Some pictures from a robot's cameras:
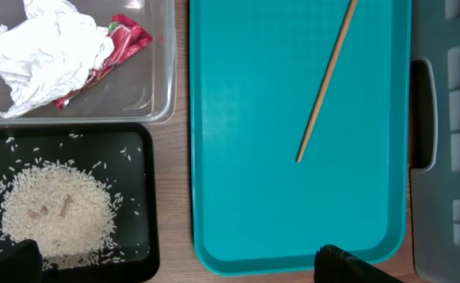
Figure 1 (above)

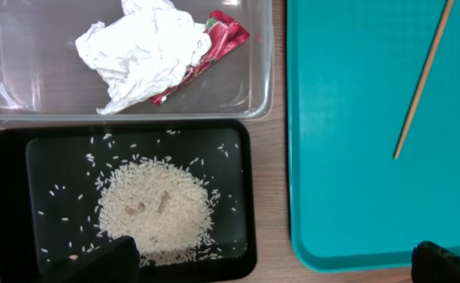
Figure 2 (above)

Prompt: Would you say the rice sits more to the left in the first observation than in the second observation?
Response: yes

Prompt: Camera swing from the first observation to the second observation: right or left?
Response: left

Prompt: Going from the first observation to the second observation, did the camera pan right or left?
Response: left

